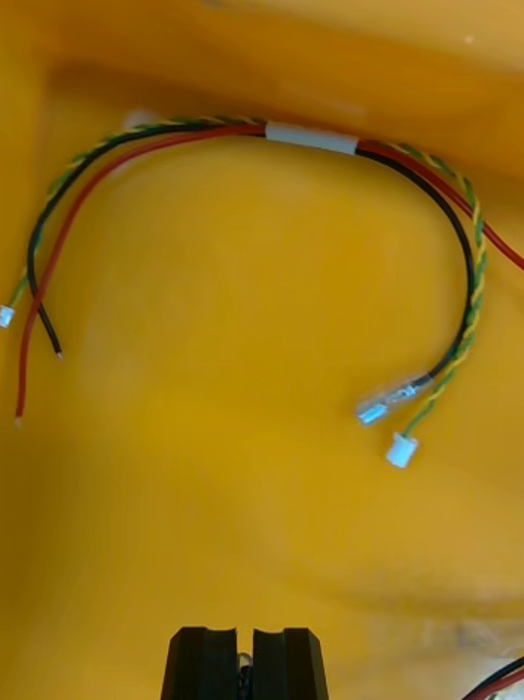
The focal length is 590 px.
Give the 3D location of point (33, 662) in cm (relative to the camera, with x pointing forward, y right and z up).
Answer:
(19.8, -7.9, -10.8)

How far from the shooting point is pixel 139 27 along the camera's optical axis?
4.48 inches

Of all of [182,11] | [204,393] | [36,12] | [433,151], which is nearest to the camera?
[182,11]

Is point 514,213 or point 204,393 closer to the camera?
point 514,213

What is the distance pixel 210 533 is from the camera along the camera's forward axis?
7.00 inches

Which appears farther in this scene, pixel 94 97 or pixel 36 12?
pixel 94 97

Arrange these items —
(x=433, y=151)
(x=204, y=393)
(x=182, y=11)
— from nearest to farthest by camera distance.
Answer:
(x=182, y=11) < (x=433, y=151) < (x=204, y=393)

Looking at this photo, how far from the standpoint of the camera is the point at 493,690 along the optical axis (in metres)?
0.175

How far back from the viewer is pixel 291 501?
0.564 ft

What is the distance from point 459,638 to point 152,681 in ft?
0.329

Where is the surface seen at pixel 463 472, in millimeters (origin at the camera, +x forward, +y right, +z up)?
(163, 56, -34)

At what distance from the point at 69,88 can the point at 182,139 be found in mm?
34

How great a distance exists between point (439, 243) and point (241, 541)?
0.337ft

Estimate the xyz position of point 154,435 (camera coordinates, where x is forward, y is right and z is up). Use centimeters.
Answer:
(17.4, -3.2, -2.5)

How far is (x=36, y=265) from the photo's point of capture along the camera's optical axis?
16.8 cm

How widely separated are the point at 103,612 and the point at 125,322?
9.8 cm

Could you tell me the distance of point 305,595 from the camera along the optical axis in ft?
0.582

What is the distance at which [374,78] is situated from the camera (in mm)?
105

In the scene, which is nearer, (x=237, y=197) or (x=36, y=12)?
(x=36, y=12)

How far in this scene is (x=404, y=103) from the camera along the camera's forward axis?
0.376ft

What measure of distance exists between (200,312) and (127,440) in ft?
0.150

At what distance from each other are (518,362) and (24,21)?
0.145 metres

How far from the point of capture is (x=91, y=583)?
18.8 cm
